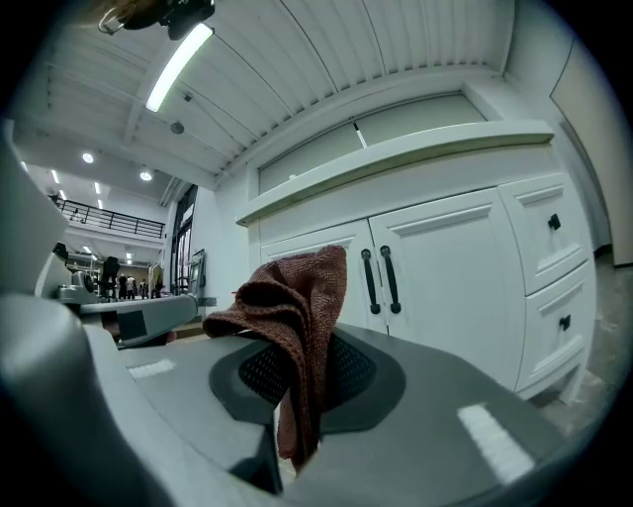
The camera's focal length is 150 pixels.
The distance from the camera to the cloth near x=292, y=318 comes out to 8.2 cm.
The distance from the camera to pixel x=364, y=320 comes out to 26.7 cm.
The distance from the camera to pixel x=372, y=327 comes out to 25.7 cm.
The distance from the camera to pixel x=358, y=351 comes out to 6.5 cm.
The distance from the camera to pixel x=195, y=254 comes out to 273.9 cm.
